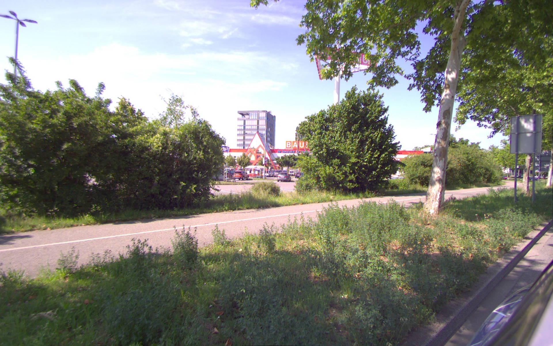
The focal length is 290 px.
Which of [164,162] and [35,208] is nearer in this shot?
[35,208]

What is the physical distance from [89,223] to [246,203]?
5.17 meters

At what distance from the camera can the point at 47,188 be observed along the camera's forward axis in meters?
7.96

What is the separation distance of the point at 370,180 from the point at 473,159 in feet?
78.0

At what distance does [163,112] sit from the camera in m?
9.14

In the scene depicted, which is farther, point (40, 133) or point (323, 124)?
point (323, 124)

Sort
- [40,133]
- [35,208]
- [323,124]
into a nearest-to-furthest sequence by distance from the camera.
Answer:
[40,133]
[35,208]
[323,124]

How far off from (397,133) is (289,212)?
11090mm

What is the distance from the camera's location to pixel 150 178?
9.44m

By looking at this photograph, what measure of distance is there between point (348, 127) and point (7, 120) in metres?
16.1

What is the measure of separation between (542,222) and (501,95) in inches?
493

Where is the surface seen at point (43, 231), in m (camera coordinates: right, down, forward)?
(-5.31, 1.37, 6.61)

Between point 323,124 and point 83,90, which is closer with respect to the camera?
point 83,90

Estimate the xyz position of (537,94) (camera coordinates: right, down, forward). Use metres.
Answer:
(14.34, -3.92, 15.50)

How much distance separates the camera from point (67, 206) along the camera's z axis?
799 centimetres

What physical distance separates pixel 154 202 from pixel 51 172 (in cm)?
291

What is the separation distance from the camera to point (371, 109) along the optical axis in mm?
17742

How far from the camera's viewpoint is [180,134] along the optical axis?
419 inches

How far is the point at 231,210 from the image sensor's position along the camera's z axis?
1011cm

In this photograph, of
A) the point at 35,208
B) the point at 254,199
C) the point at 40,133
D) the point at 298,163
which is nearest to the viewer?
the point at 40,133

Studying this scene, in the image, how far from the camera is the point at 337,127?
19.0 m

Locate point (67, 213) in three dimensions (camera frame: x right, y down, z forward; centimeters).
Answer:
(-576, 118, 801)

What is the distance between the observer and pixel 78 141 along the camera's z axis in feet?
27.0
